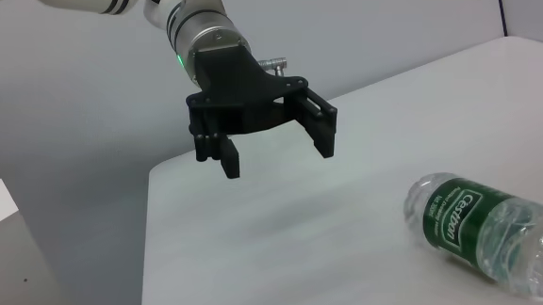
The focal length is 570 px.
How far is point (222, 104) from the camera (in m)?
0.423
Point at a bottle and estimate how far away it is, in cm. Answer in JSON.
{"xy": [477, 227], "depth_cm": 39.7}
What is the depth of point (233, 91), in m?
0.430
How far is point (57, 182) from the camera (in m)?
0.886
